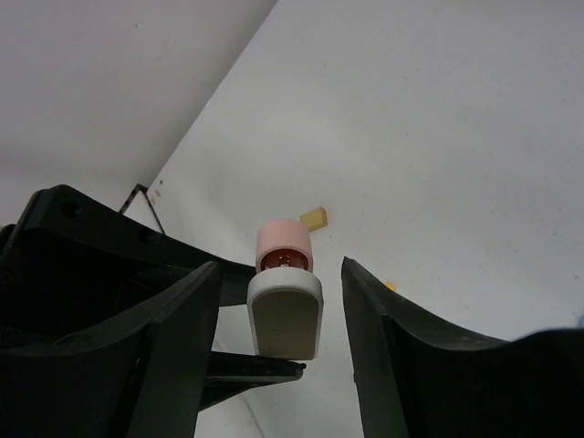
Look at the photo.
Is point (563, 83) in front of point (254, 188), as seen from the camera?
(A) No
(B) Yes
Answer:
B
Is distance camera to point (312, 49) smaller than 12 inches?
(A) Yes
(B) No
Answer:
B
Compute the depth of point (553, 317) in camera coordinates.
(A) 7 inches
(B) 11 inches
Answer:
B
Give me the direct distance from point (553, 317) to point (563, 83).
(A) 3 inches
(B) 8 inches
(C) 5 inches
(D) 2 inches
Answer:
B
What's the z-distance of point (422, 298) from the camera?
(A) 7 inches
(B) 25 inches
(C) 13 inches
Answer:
C
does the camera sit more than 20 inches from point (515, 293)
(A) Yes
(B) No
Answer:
B
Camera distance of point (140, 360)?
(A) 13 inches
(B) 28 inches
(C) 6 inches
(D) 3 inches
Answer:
D
